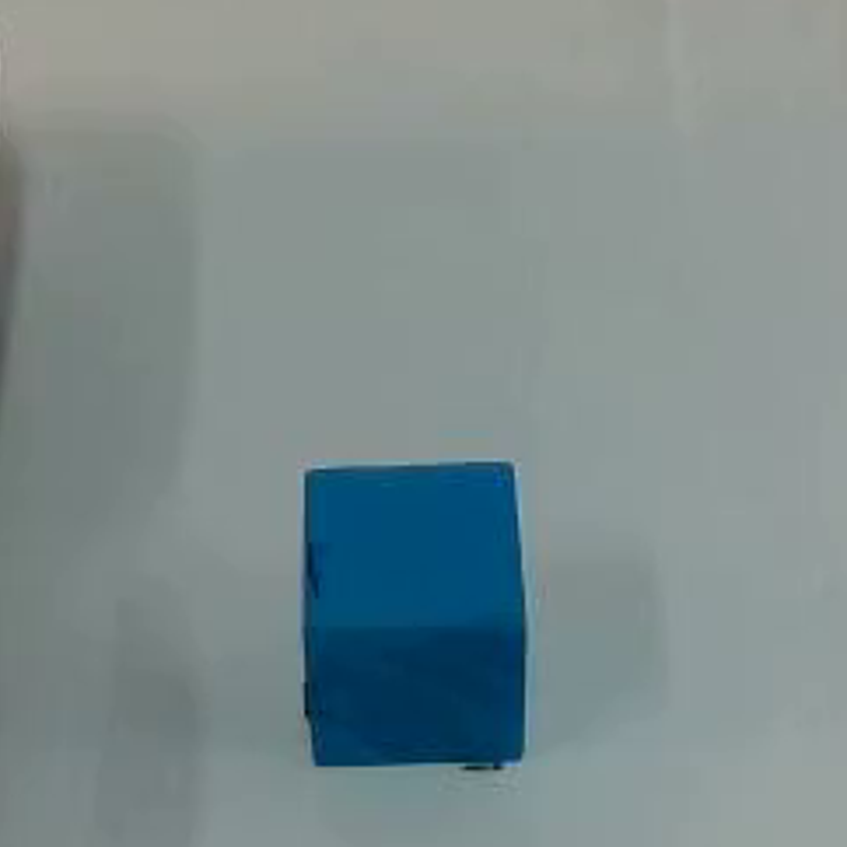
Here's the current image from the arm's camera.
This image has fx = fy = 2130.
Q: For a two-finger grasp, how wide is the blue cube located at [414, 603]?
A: Just about 46 millimeters.
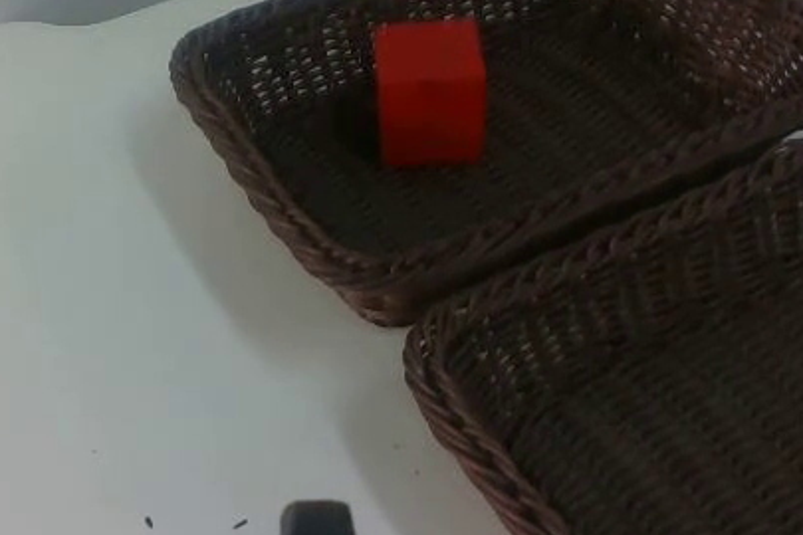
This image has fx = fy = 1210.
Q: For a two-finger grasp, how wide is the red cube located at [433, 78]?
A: Just about 49 millimeters.
